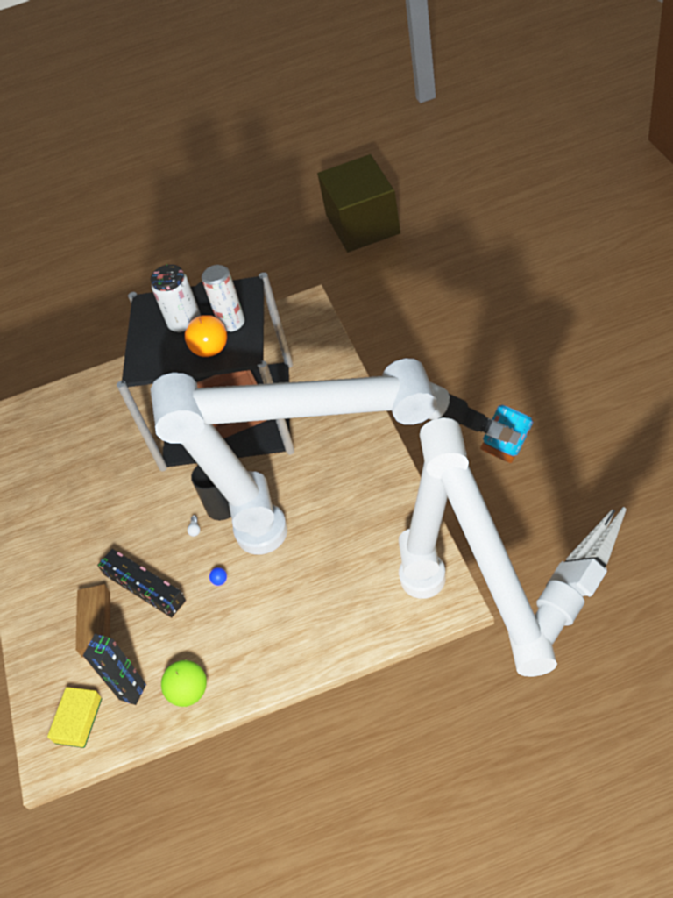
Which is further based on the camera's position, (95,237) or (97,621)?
(95,237)

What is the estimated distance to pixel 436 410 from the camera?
176.5 cm

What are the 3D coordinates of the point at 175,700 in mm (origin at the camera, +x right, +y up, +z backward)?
(-282, -440, -1721)

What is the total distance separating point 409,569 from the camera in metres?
1.75

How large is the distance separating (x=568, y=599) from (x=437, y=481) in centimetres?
30.0

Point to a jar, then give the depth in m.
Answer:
(517, 426), 1.857 m

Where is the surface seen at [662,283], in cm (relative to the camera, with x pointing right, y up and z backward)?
(108.9, 55.3, -328.3)

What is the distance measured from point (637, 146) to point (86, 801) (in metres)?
2.98

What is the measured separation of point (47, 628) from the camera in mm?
1914

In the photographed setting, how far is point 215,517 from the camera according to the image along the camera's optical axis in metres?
2.00

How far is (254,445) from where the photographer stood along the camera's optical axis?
82.46 inches

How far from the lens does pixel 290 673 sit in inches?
69.80

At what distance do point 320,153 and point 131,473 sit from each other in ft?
7.62

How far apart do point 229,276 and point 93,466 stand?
575mm

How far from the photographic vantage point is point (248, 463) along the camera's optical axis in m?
2.08

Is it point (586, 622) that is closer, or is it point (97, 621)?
point (97, 621)

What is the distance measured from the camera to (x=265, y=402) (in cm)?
165.5

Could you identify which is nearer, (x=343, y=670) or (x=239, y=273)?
(x=343, y=670)
